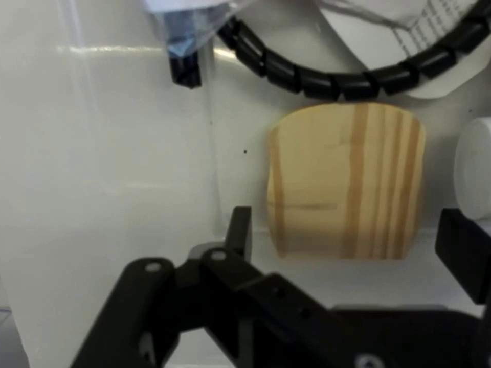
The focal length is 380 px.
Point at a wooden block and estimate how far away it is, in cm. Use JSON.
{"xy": [344, 192], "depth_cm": 17.3}
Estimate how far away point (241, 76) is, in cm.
15.8
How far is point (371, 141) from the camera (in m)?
0.162
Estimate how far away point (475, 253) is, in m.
0.131
